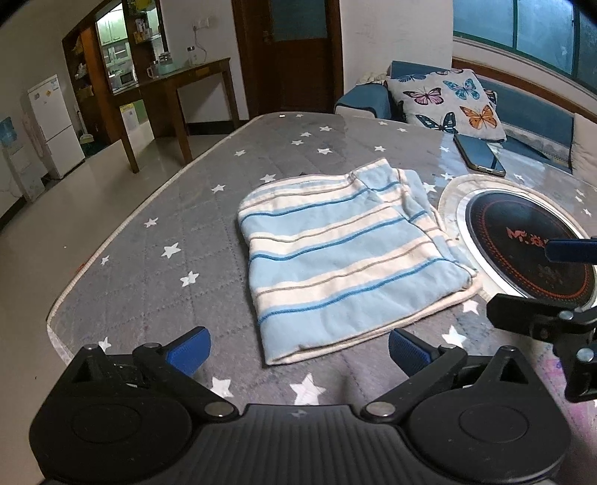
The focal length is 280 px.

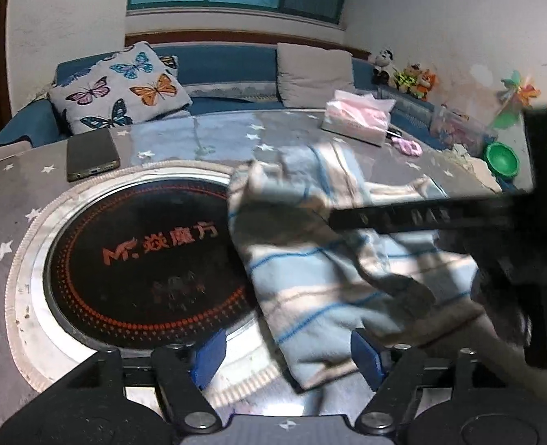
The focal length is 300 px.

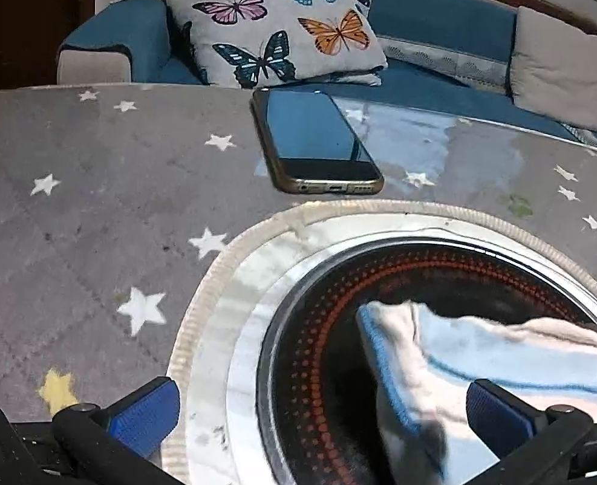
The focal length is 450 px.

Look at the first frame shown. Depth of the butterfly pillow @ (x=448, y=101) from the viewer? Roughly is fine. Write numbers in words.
One hundred seventeen centimetres
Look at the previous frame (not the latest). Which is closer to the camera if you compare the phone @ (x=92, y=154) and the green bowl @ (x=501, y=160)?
The phone
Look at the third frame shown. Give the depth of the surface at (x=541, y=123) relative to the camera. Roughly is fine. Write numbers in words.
One hundred fifty-seven centimetres
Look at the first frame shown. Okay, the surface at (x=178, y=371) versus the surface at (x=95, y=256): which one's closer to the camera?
The surface at (x=178, y=371)
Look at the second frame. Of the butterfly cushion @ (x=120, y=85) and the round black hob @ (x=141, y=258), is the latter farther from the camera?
No
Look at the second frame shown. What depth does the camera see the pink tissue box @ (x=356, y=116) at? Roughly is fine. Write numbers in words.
Fifty-three centimetres
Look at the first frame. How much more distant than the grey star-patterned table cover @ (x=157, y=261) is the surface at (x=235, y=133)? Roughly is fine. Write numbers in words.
Twenty-seven centimetres
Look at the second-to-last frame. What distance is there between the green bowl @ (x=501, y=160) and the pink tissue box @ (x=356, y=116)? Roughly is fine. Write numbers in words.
One hundred sixty-four centimetres
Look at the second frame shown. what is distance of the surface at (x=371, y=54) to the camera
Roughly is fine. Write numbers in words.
Two hundred forty-one centimetres
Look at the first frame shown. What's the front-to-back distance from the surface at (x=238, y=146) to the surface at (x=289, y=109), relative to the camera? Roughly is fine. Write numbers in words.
One hundred sixty-nine centimetres
